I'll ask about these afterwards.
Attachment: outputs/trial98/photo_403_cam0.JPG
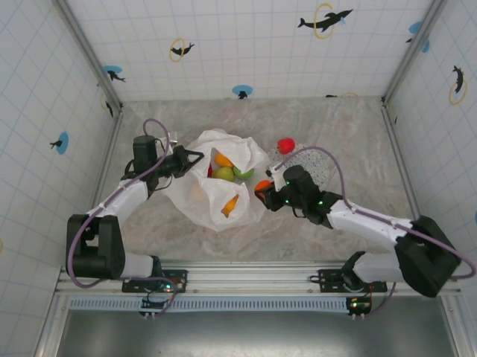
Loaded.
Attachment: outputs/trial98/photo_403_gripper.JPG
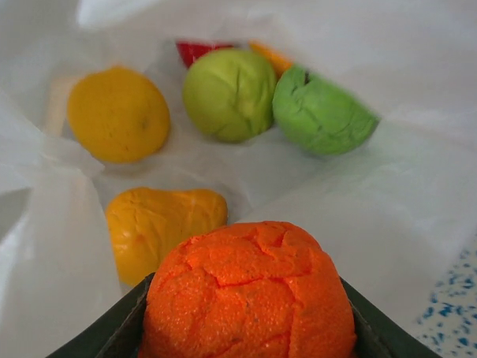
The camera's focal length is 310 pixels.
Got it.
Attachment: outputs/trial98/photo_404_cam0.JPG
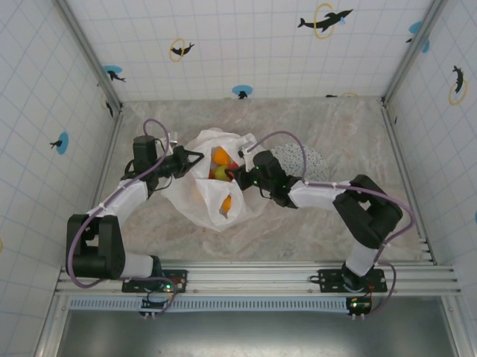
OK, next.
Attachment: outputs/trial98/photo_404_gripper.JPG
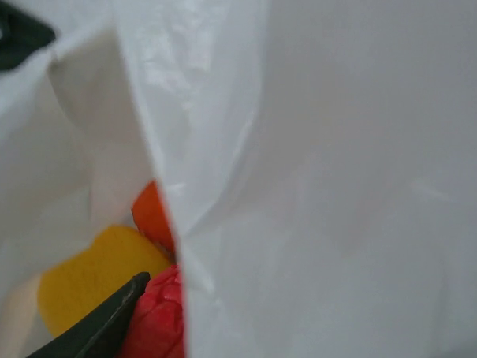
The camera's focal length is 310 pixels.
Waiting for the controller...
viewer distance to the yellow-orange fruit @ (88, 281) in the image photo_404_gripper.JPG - 17.1 centimeters.
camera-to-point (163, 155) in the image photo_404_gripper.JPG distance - 9.8 centimeters.
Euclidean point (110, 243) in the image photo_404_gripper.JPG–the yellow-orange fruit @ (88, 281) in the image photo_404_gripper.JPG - 2.4 centimeters.
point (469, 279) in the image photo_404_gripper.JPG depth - 8.4 centimeters.
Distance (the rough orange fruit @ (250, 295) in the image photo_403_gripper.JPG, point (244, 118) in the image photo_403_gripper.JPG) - 18.5 centimeters.
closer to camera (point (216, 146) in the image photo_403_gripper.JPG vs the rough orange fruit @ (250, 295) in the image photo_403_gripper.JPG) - The rough orange fruit @ (250, 295) in the image photo_403_gripper.JPG.
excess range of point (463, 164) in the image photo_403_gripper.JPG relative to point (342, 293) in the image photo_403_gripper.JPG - 12.5 centimeters.
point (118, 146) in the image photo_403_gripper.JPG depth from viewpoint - 23.5 centimeters.
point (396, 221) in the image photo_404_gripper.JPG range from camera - 9.1 centimeters.
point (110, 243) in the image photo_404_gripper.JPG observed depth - 18.5 centimeters.
